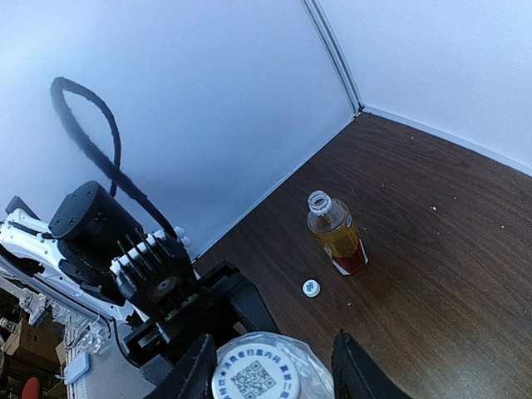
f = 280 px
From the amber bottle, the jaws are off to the left as seen in the photo.
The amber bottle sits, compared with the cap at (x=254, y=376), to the right in the photo.
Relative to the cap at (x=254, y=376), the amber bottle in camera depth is farther.
